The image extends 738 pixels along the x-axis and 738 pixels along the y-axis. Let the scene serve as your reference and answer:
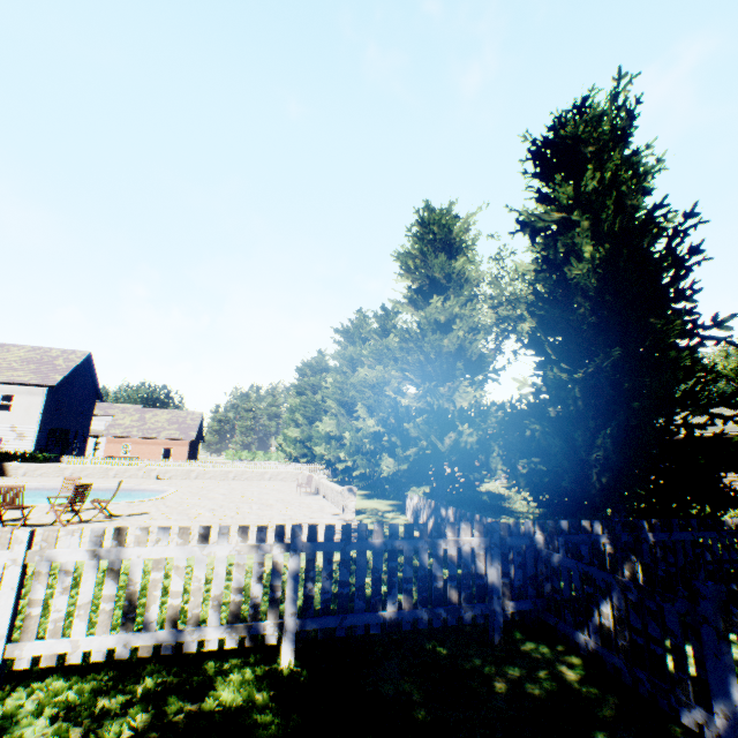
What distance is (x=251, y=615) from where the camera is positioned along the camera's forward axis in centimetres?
408

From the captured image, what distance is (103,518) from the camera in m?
11.4

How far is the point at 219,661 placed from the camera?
4098mm

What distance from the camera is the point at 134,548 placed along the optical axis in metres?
3.87

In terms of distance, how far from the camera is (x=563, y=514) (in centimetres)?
789

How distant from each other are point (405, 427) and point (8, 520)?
12.2m

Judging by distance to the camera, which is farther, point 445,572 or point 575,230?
point 575,230

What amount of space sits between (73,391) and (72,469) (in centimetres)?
1589

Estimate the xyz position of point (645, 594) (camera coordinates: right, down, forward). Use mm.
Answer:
(2719, 2219, 3633)

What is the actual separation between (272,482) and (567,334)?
74.1 ft

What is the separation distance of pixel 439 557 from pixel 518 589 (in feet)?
4.14

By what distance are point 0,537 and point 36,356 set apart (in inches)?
1652

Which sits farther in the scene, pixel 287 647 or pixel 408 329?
pixel 408 329

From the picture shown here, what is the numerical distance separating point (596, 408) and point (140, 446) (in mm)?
56116

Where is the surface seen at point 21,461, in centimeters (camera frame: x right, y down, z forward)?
(-2448, 654, 2598)

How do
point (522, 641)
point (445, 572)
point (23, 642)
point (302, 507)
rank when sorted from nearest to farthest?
1. point (23, 642)
2. point (522, 641)
3. point (445, 572)
4. point (302, 507)

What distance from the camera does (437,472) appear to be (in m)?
13.9

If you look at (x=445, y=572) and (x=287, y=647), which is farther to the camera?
(x=445, y=572)

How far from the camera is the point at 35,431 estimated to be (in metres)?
30.8

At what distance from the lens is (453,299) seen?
1520 cm

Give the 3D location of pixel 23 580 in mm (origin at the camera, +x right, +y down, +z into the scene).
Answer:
(-3362, 2060, 3592)

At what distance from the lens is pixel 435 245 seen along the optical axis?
16.2m

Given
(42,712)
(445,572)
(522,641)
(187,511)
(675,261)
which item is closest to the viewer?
(42,712)
